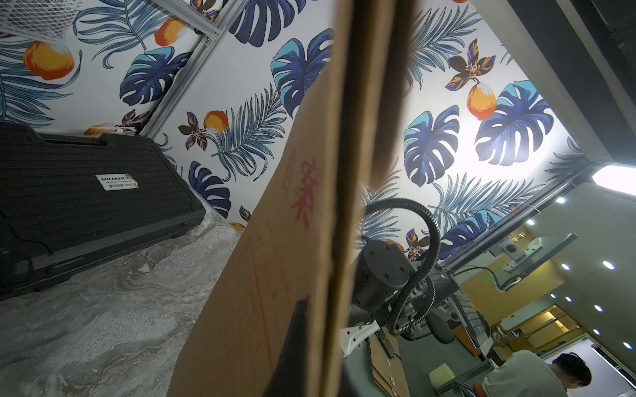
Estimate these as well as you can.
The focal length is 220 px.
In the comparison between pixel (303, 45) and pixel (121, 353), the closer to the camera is pixel (121, 353).
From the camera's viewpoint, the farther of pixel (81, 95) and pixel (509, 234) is pixel (509, 234).
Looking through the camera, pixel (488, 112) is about 65.5 cm away.
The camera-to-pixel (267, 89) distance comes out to 71.3 cm.
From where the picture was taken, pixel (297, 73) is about 69.1 cm away.
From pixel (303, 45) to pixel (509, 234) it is 86.8 cm.
